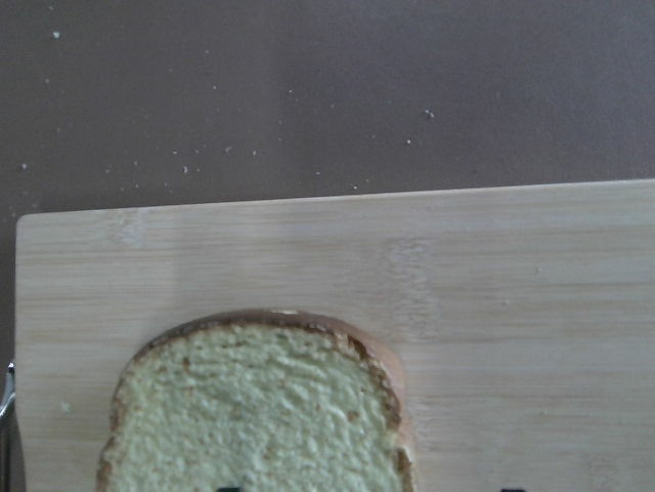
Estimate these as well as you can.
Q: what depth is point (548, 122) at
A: 0.185 m.
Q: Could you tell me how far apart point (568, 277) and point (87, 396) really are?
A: 0.188 m.
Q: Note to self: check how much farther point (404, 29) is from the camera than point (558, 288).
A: 0.029 m.
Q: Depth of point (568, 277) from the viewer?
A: 0.167 m.
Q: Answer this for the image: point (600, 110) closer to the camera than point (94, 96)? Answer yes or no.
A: Yes.
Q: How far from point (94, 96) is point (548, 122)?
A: 0.196 m.
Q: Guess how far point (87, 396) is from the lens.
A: 0.188 m.
